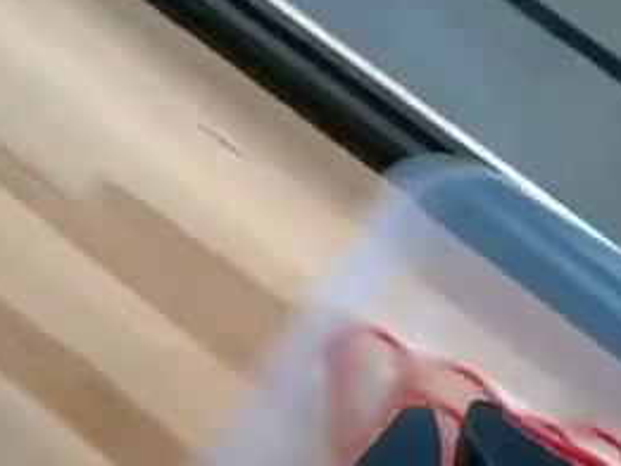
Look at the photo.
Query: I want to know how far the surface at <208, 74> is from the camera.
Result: The depth is 30.1 centimeters.
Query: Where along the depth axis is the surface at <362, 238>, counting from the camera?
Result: Around 27.4 centimeters.
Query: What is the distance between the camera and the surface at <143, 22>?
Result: I'd estimate 30.9 centimeters.
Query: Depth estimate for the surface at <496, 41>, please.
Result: It's about 165.4 centimeters away.
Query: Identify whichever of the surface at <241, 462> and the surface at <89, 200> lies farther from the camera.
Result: The more distant is the surface at <89, 200>.
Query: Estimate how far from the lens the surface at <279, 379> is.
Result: It's roughly 24.0 centimeters from the lens.
